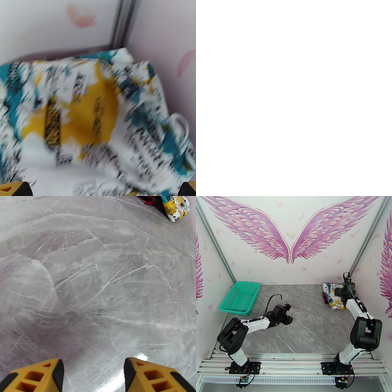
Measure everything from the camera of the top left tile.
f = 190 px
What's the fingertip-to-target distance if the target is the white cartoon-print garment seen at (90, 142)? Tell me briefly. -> My estimate: 127 mm.
